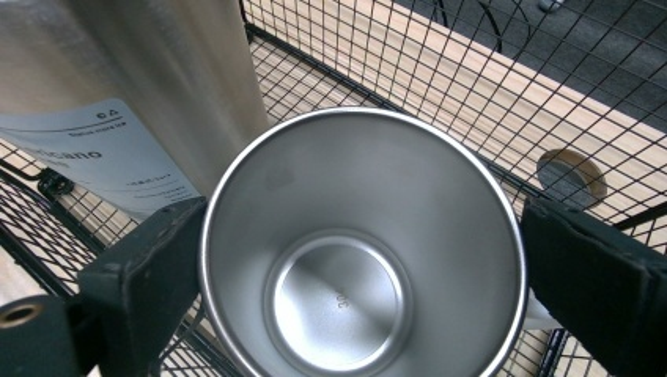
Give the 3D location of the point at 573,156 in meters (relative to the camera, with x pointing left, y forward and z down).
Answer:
(-0.179, 0.253, -0.024)

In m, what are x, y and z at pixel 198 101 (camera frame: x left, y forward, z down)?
(0.041, 0.104, -0.026)

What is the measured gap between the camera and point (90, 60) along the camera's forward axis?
74 mm

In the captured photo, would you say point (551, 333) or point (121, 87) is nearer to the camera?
point (121, 87)

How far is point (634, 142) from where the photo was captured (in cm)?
25.8

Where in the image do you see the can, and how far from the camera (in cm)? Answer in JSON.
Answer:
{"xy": [143, 80], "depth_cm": 8.5}

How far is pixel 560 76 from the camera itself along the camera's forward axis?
44.02 inches

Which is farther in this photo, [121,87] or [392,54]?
[392,54]

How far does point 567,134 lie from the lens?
0.860 feet

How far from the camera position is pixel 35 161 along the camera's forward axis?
0.23 meters

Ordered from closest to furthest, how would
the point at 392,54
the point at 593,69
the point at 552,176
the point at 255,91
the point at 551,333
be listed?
the point at 255,91, the point at 551,333, the point at 552,176, the point at 392,54, the point at 593,69

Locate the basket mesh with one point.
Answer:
(441,87)

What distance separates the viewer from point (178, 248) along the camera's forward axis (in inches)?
2.82

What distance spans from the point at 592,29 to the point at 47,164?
161.5 cm

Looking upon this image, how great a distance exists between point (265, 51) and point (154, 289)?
0.872 ft

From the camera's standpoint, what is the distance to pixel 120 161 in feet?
0.34

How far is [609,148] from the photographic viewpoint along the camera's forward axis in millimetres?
255

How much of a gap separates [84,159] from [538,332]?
0.23 m
